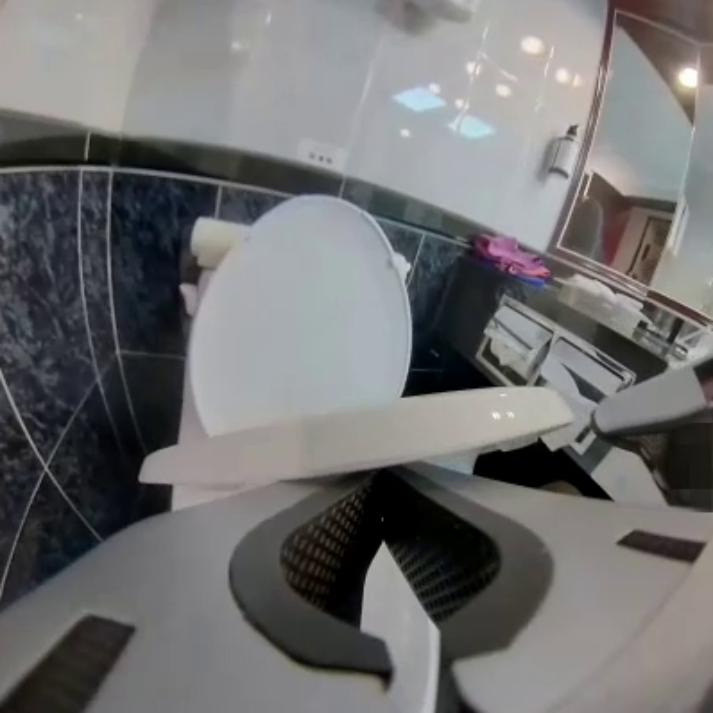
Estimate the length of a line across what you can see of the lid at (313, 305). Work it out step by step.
Real span ≈ 32.7 cm
Endpoints: (192, 327), (405, 289)
Apparent span = √((405 - 192)² + (327 - 289)²) = 216 px
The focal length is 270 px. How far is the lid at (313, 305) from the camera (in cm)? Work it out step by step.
Depth = focal length · real span / apparent span = 270 · 32.7 / 216 = 40.9 cm
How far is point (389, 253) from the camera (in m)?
0.42
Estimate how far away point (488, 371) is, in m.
0.58
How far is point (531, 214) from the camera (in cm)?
72.3
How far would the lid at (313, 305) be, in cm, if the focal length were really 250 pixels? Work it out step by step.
Depth = focal length · real span / apparent span = 250 · 32.7 / 216 = 37.8 cm
